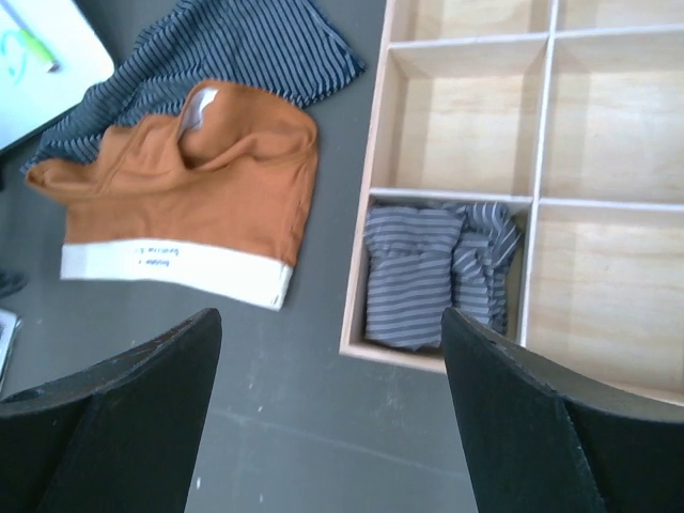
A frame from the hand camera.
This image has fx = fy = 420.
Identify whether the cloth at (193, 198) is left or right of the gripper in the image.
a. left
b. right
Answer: a. left
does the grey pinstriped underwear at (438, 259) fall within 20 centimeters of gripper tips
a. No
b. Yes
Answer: b. Yes
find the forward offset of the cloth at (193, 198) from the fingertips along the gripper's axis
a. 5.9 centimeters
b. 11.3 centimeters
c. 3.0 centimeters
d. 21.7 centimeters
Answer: d. 21.7 centimeters
